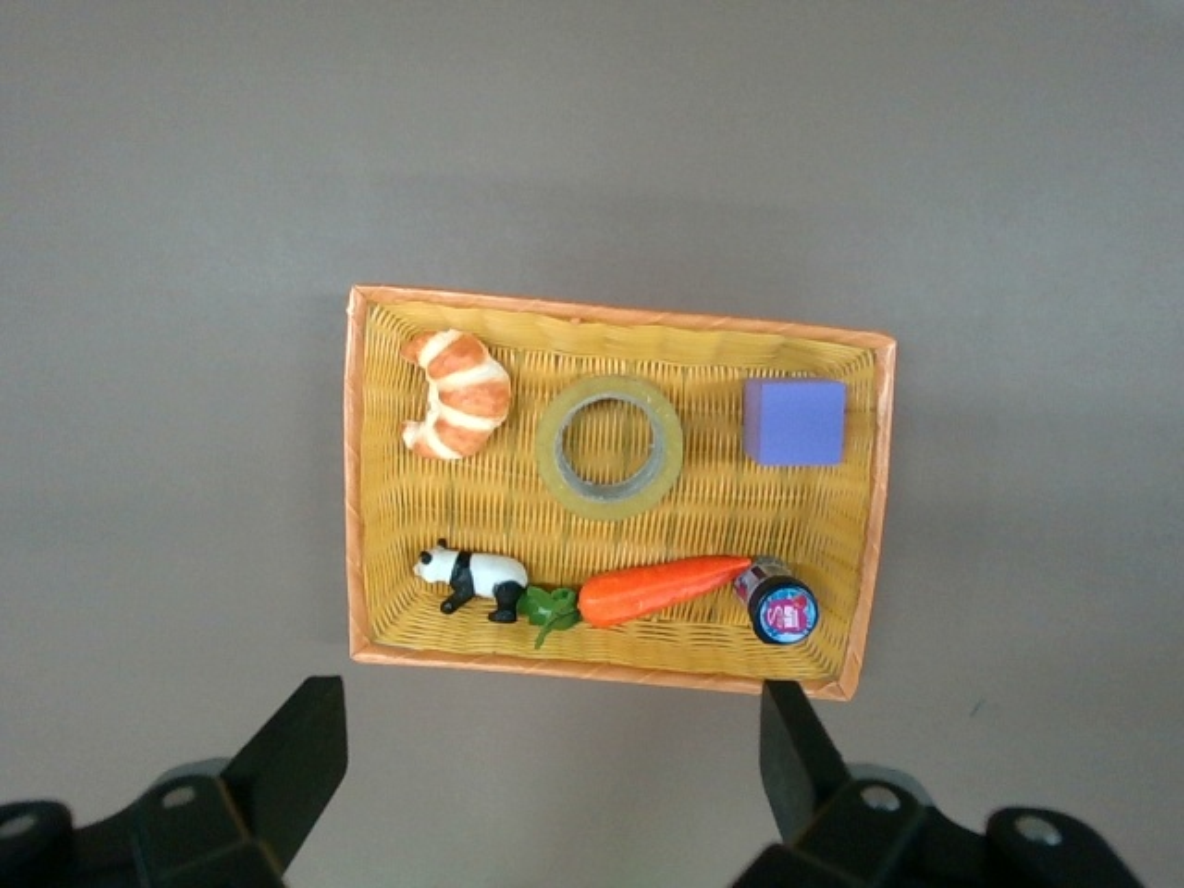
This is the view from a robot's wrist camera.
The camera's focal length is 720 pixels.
> Does the part of the basket located at x=816, y=518 lie within pixel columns width / 2 to width?
yes
> If told to leave out the narrower object, which of the tape or the basket located at x=816, y=518 would you keep?
the basket
> Should the robot plan a wider path for the basket located at x=816, y=518 than for the tape?
yes
